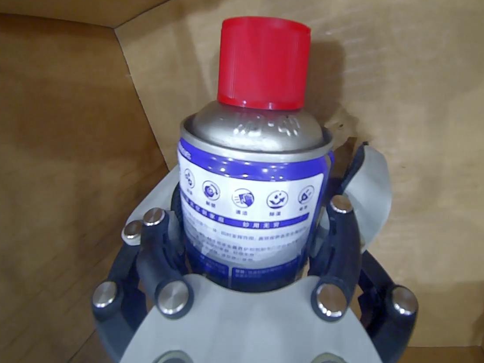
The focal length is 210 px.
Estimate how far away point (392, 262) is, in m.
0.131
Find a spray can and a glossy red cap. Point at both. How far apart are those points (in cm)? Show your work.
Spray can: at (255, 158), depth ≈ 6.1 cm
Glossy red cap: at (264, 52), depth ≈ 6.4 cm
Difference across the image ≈ 3.3 cm
Depth difference = 6.4 - 6.1 = 0.3 cm
Distance = sqrt(difference across the image^2 + depth difference^2) = sqrt(3.3^2 + 0.3^2) = 3.3 cm
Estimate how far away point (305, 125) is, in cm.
7.0
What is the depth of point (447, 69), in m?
0.086
